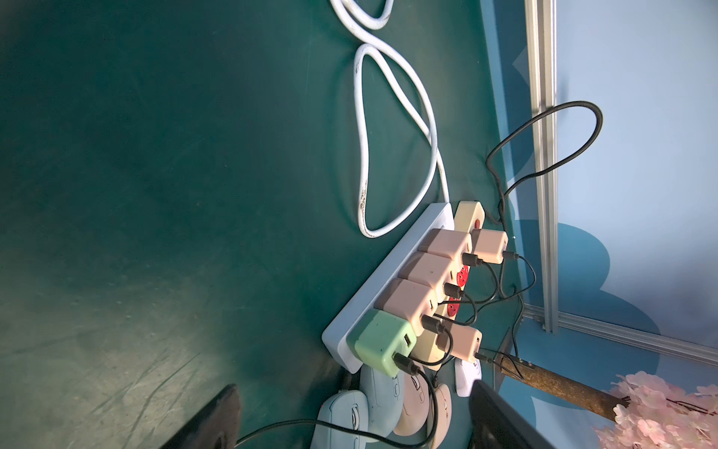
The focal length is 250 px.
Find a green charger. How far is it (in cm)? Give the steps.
Location: (379, 340)
Edge pixels: (357, 325), (407, 355)
Apparent size = √((407 − 357)² + (355 − 325)²) = 58 px
Physical size ≈ 4.7 cm
Depth = focal length × physical size / apparent size = 250 × 4.7 / 58 = 20.3 cm
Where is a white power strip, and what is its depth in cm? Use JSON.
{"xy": [388, 264], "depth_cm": 26.6}
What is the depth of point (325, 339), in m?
0.23
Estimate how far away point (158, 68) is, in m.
0.13
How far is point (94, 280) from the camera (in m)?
0.13
